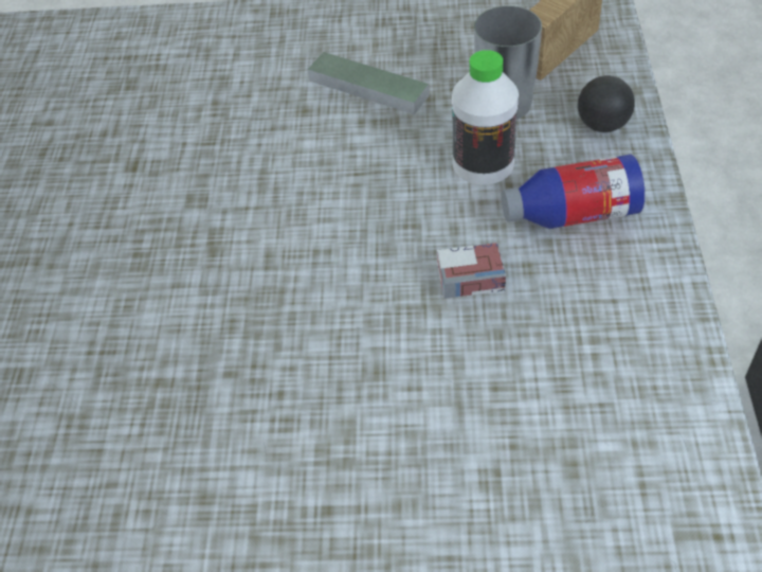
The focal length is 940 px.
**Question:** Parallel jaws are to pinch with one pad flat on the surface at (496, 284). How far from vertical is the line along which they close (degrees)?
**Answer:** 90

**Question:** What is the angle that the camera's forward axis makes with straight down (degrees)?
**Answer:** 39

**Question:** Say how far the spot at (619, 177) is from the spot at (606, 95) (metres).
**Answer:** 0.114

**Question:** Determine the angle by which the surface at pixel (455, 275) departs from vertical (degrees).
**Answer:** 89

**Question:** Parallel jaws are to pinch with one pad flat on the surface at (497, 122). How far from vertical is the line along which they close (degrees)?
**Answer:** 90

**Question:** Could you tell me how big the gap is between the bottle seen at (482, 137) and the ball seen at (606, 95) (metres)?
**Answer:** 0.075

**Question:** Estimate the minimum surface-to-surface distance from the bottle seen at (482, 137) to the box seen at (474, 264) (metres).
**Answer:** 0.094

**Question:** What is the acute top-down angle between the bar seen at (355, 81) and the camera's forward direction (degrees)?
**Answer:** 56

